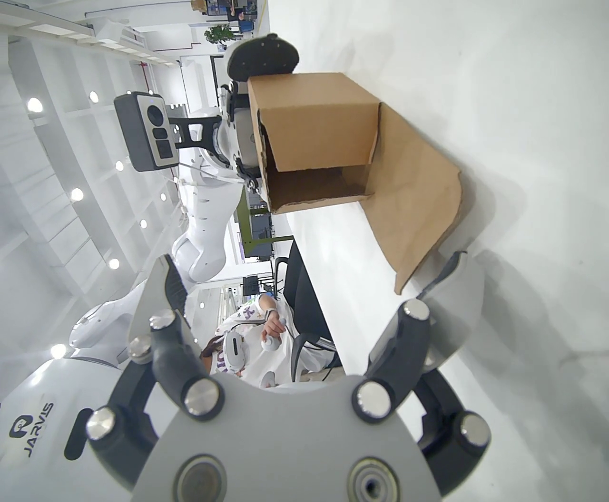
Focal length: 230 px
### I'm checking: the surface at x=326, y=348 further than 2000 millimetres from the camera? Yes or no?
no

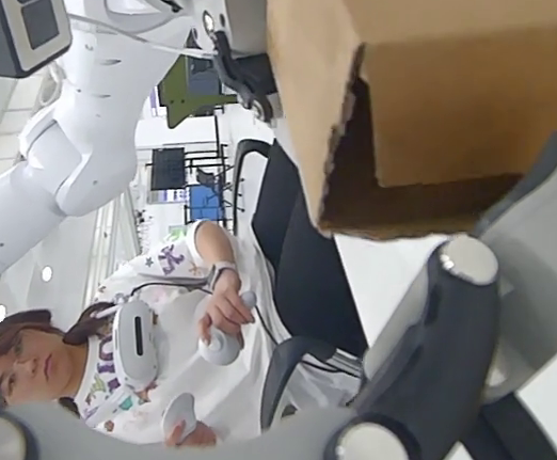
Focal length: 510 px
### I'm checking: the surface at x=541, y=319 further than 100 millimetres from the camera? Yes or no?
no

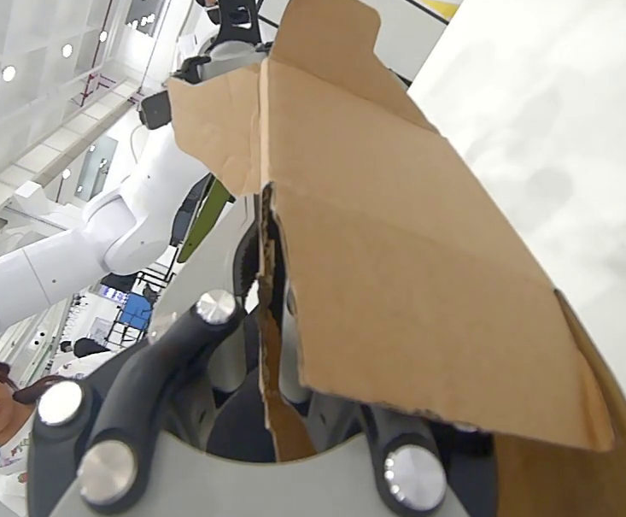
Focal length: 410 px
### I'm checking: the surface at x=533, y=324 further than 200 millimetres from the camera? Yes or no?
no

